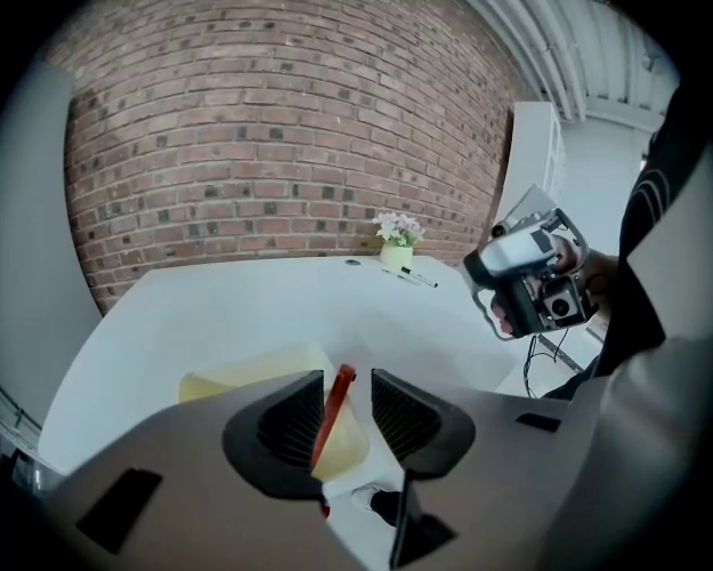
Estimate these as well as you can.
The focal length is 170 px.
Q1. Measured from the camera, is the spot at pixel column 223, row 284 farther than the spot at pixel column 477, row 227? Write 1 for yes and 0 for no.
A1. 0

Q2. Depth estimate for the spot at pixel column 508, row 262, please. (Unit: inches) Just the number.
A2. 3.7

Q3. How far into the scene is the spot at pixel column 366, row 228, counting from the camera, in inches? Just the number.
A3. 27.2

